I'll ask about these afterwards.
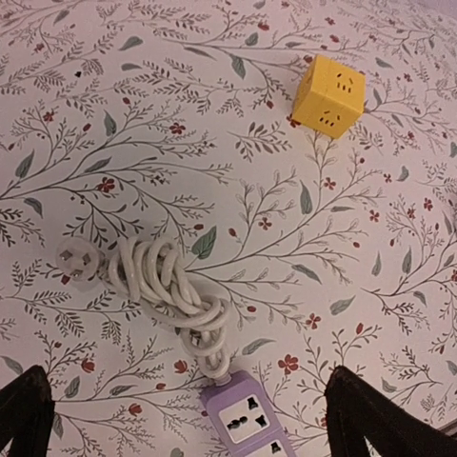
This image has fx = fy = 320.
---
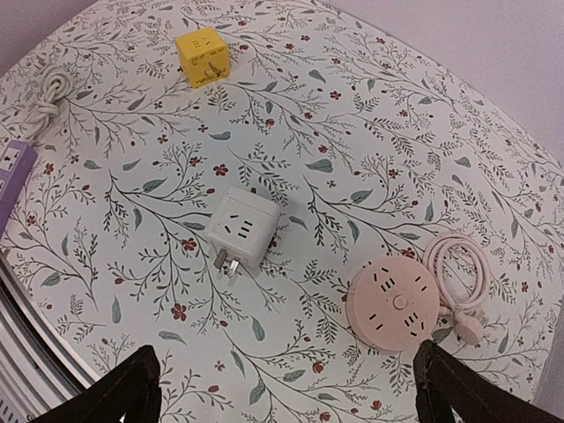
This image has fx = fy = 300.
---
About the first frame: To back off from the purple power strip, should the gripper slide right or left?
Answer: left
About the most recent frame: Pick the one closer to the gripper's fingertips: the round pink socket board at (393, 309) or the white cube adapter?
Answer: the white cube adapter
